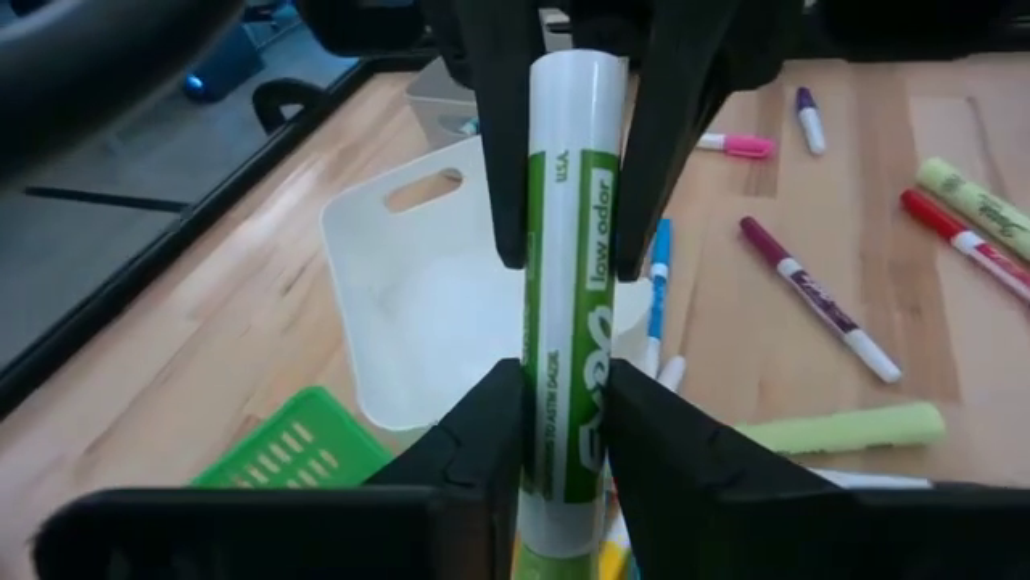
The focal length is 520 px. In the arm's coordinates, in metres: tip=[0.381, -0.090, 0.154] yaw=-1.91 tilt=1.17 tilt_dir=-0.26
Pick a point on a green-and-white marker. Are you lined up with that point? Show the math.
Green-and-white marker: pixel (567, 274)
Where the gripper would land if lowered vertically: (566, 386)
Offset right in the image ≈ 0.004 m
Offset up in the image ≈ 0.003 m
Image right, in the arm's axes = (cos(yaw), sin(yaw)) = (cos(-1.91), sin(-1.91)) = (-0.333, -0.943)
Image up, in the arm's axes = (-sin(yaw), cos(yaw)) = (0.943, -0.333)
Move = offset right * image right + offset up * image up = 0.004 * (-0.333, -0.943) + 0.003 * (0.943, -0.333) = (0.001, -0.005) m
Target = tip + move = (0.381, -0.090) + (0.001, -0.005) = (0.382, -0.095) m
Length of the move = sqrt(0.001^2 + (-0.005)^2) = 0.005 m
Lined up (within 0.02 m)? 0.005 < 0.02, so yes
